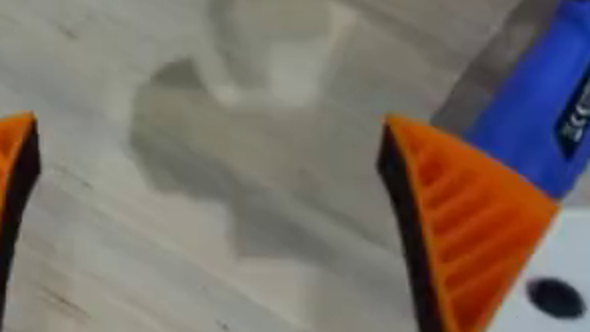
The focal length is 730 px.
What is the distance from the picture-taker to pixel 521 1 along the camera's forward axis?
33.9cm

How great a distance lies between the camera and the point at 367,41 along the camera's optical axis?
34.2 centimetres

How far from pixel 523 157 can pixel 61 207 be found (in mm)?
218

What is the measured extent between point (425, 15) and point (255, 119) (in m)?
0.092

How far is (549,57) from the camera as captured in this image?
31.0cm

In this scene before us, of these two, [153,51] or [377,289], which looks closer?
[153,51]

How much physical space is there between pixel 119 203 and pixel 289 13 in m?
0.127

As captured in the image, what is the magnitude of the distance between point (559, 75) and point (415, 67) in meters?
0.064

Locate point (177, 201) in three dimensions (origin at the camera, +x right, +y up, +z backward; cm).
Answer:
(-5.9, -1.8, -36.4)

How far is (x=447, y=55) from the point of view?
34.5 cm

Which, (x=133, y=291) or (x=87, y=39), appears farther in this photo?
(x=133, y=291)

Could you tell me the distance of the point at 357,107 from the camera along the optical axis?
35.1 centimetres

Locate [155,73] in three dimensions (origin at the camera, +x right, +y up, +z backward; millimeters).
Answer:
(-68, 45, -345)

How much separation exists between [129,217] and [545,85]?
7.90 inches

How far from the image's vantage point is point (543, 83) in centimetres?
30.9

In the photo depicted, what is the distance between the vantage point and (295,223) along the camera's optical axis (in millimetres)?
367

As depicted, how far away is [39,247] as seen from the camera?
0.370 metres

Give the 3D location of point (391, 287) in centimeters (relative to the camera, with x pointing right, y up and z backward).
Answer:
(4.5, -5.8, -37.6)

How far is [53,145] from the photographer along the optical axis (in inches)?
13.98

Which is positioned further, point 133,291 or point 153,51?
point 133,291
